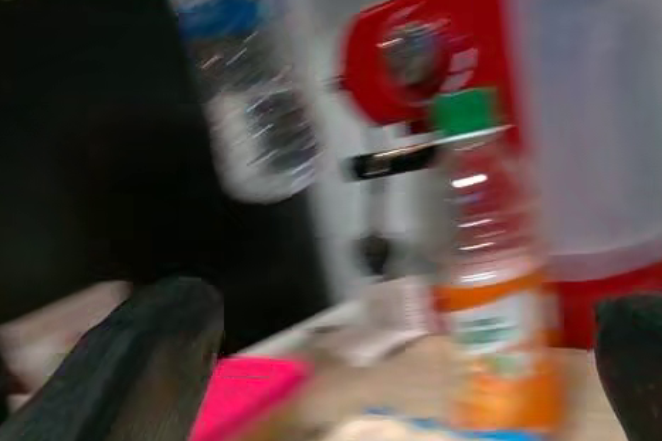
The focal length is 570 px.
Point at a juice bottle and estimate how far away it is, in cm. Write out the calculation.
Pixel: (491, 284)
Endpoints: (438, 272), (537, 257)
Size in the image = sqrt((537 - 438)**2 + (272 - 257)**2) = 100 px
Physical size ~ 4.8 cm
Distance from the camera = focal length * physical size / size in the image = 570 * 4.8 / 100 = 27.4 cm
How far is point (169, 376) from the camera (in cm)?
7.5
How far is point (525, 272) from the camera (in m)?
0.266
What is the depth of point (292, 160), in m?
0.331
